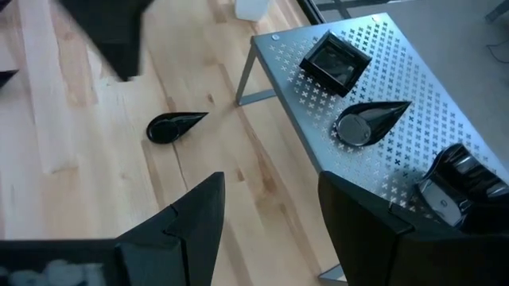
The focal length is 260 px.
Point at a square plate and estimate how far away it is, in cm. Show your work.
Location: (338, 61)
Opposite edges: (311, 48), (357, 80)
Apparent span = sqrt((357 - 311)^2 + (80 - 48)^2) = 56 px
Actual span ≈ 6.4 cm
Distance from the camera = focal length * actual span / apparent span = 260 * 6.4 / 56 = 29.7 cm
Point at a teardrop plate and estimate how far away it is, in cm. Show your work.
Location: (370, 123)
Opposite edges: (332, 127), (396, 122)
Apparent span = sqrt((396 - 332)^2 + (127 - 122)^2) = 64 px
Actual span ≈ 7.1 cm
Distance from the camera = focal length * actual span / apparent span = 260 * 7.1 / 64 = 28.8 cm
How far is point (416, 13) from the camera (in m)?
2.129
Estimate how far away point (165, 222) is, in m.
0.065
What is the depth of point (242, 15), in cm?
53.0
